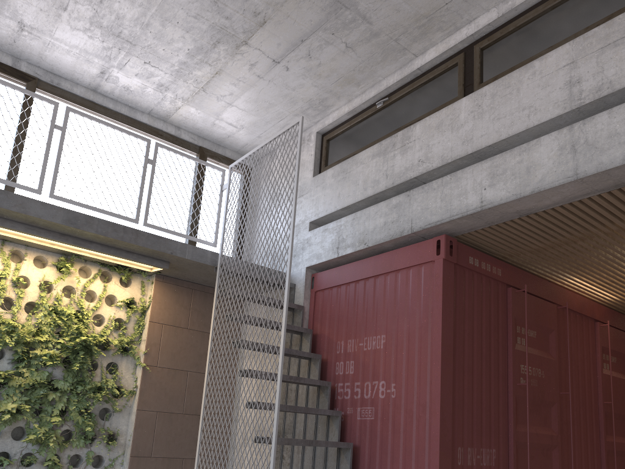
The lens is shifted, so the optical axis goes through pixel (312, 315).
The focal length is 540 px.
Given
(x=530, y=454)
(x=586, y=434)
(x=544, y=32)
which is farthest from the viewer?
(x=586, y=434)

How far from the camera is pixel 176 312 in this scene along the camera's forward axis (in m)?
6.37

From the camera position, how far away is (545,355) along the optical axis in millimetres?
5604

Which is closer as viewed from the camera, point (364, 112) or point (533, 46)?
point (533, 46)

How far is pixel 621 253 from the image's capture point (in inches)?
200

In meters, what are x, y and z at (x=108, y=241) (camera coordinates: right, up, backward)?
(-2.01, 0.73, -5.29)

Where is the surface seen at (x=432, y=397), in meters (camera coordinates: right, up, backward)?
(1.01, -0.69, -4.52)

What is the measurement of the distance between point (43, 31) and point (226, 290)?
317 centimetres

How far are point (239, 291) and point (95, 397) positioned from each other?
201 centimetres

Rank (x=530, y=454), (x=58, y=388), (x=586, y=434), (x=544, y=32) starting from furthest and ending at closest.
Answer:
(x=586, y=434) → (x=58, y=388) → (x=530, y=454) → (x=544, y=32)

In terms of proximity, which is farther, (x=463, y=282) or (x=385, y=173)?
(x=385, y=173)

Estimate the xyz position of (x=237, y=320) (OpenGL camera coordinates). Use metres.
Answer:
(-0.73, -0.05, -5.20)

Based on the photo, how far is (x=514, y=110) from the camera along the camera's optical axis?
14.1 feet

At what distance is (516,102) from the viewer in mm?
4304

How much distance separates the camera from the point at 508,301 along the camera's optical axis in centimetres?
534

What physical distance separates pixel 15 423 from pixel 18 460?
361 mm

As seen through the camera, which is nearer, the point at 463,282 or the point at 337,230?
the point at 463,282

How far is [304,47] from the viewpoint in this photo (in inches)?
210

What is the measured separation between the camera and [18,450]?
17.5 ft

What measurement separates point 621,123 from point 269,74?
142 inches

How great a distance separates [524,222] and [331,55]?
2597mm

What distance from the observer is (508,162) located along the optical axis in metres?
4.26

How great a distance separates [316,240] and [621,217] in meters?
3.04
